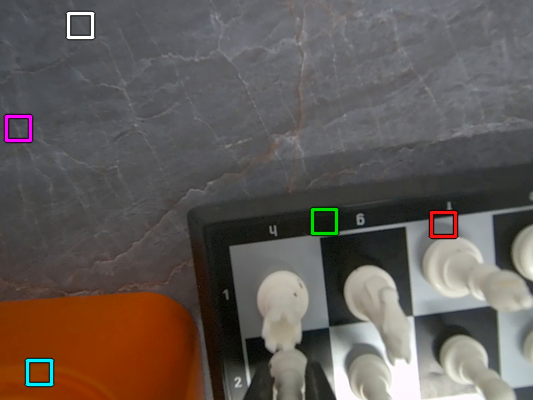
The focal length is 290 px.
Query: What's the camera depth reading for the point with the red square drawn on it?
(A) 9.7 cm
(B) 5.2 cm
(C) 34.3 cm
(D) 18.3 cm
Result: (A)
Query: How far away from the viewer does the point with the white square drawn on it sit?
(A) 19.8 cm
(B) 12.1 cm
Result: (B)
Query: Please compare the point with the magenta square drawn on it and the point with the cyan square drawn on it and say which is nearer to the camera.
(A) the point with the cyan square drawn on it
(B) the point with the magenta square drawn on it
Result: (A)
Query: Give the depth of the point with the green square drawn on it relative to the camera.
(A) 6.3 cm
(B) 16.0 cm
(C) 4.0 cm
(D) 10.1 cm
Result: (D)
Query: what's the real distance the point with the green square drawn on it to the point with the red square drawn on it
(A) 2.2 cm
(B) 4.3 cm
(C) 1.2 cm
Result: (B)
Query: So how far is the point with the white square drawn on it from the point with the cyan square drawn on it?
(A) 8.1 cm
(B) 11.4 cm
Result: (B)
